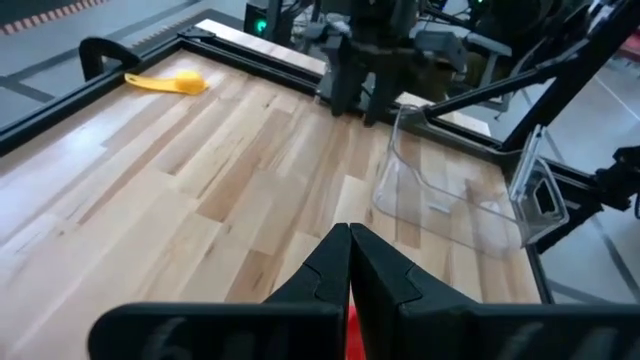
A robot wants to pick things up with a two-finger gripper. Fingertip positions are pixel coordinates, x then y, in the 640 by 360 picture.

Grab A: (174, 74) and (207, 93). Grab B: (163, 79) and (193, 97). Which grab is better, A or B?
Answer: A

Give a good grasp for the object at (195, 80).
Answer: [[167, 82], [208, 84]]

